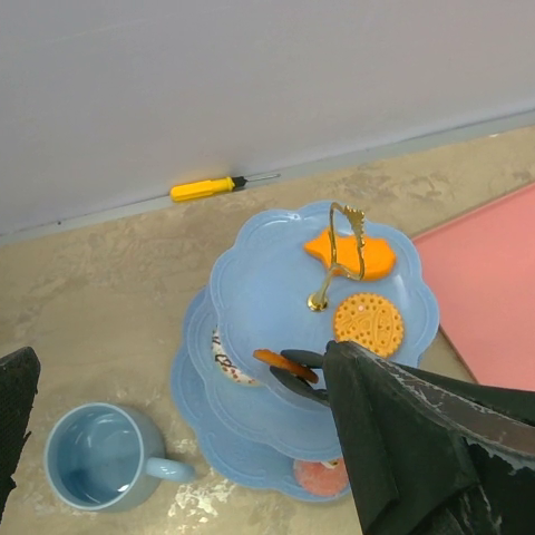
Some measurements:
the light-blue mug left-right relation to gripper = Left.
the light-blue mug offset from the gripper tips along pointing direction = 4 in.
